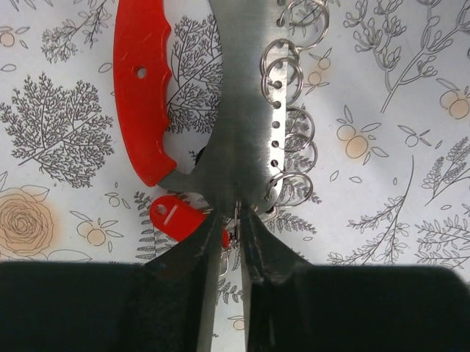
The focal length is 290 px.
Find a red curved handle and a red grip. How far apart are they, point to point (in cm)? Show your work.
Red curved handle: pixel (142, 27), depth ~ 14.2 cm
Red grip: pixel (173, 216), depth ~ 15.9 cm
Offset across the image ~ 9.8 cm
Depth offset = 15.9 - 14.2 = 1.7 cm
Straight-line distance = sqrt(offset across the image**2 + depth offset**2) = sqrt(9.8**2 + 1.7**2) = 9.9 cm
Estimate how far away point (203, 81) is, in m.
0.150
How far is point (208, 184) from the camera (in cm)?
15.7
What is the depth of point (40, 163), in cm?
15.8
